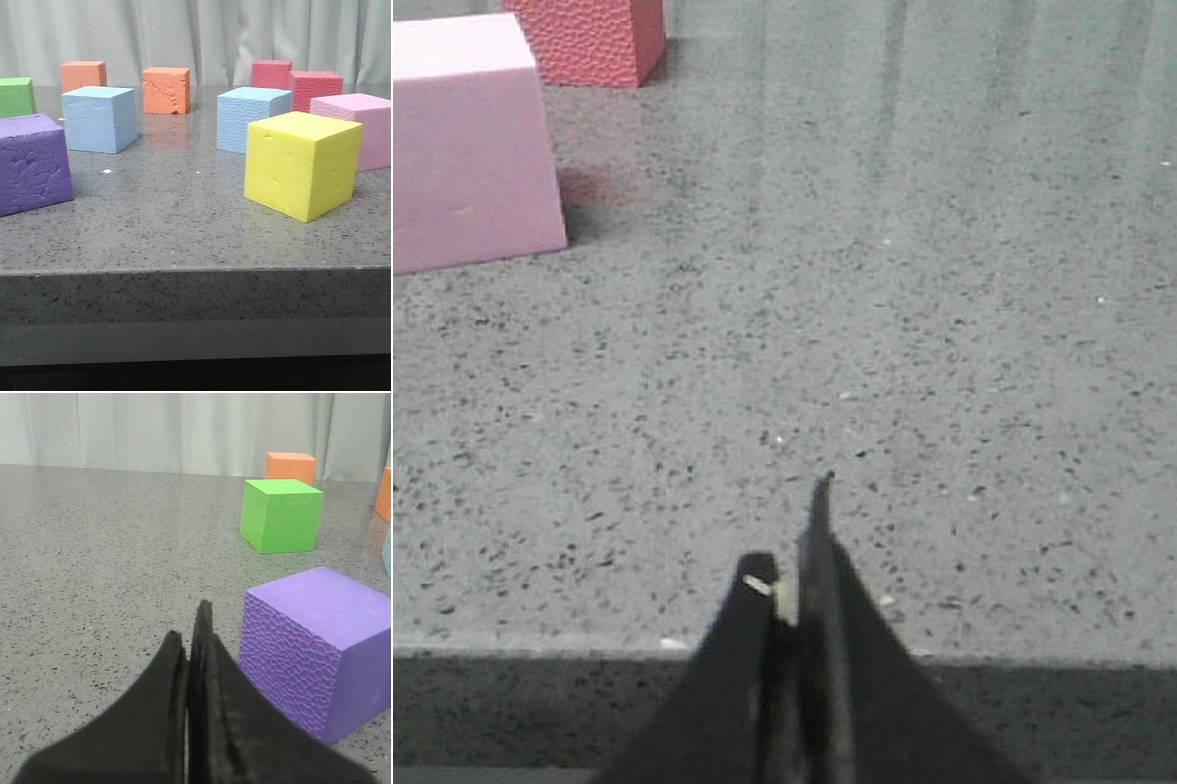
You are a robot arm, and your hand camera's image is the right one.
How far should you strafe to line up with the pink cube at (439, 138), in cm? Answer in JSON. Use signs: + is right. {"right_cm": -10.2}
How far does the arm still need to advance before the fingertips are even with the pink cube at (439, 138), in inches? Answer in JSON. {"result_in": 6.9}
